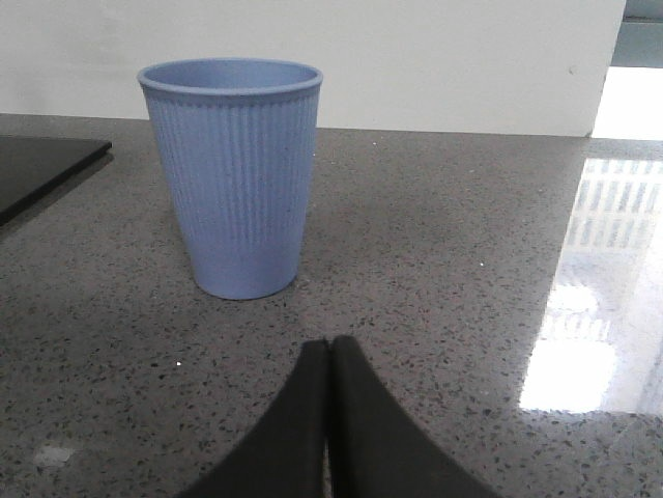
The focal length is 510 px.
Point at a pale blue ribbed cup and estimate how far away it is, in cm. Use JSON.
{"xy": [236, 176], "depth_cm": 21.8}
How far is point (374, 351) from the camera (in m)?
0.227
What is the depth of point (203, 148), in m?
0.212
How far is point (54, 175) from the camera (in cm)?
38.6
